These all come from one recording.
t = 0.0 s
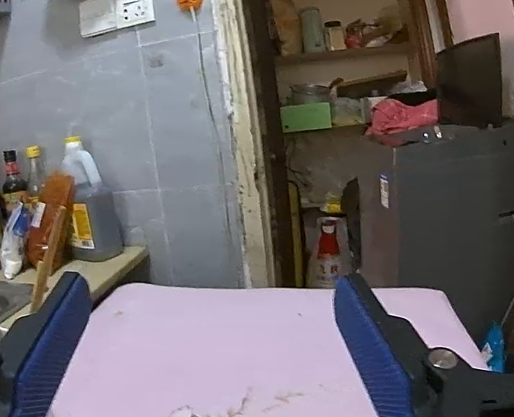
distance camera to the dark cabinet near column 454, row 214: 107.6 centimetres
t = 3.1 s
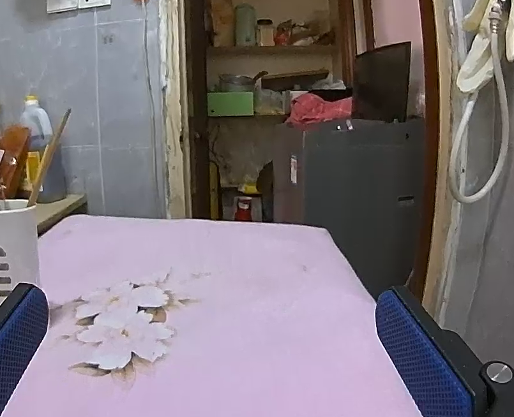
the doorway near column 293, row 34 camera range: 204.9 centimetres
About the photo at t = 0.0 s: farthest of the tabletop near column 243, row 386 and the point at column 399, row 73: the point at column 399, row 73
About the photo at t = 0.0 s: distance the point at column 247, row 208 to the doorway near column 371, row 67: 144.2 centimetres
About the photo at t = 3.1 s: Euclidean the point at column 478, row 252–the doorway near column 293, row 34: 158.8 centimetres
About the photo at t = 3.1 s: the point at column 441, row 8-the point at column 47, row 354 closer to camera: the point at column 47, row 354
